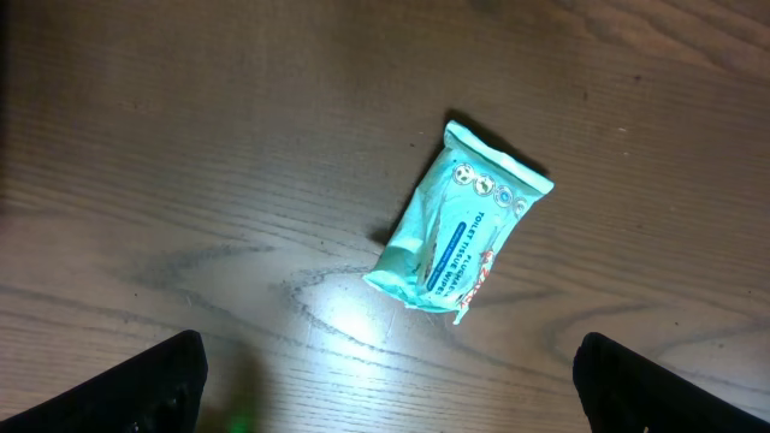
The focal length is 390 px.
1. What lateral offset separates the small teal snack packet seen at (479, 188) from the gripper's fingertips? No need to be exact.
6 centimetres to the right
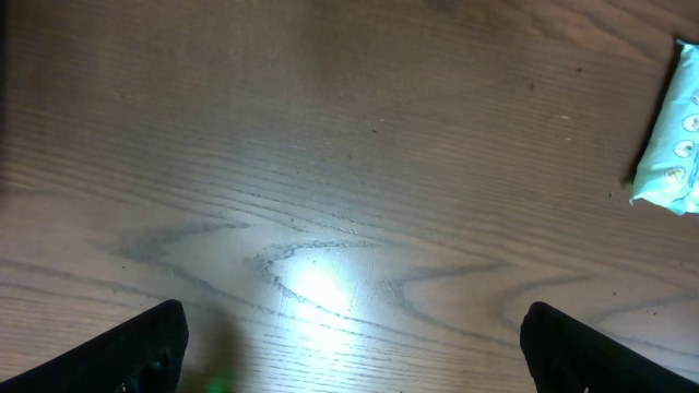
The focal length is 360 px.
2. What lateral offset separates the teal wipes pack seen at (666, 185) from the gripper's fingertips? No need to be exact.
25 centimetres to the right
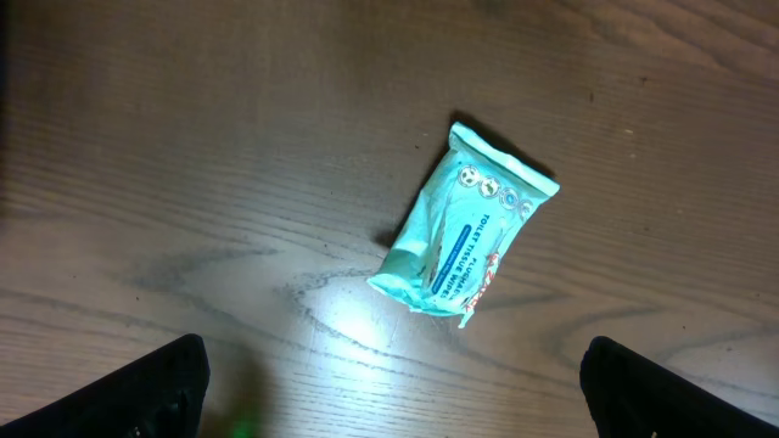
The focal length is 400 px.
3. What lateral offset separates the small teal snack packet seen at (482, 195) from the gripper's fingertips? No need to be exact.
6 centimetres to the right
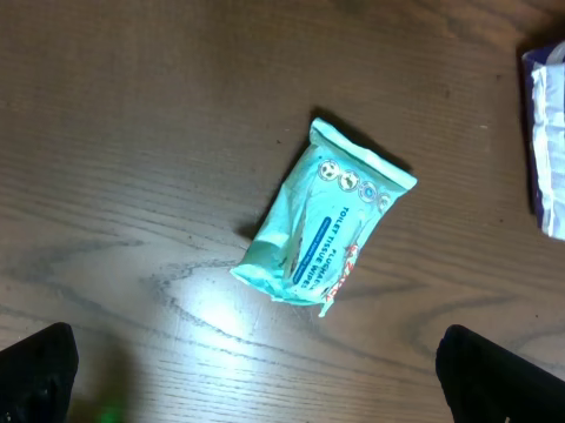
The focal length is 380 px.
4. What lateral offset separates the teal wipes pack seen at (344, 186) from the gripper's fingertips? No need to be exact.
6 centimetres to the right
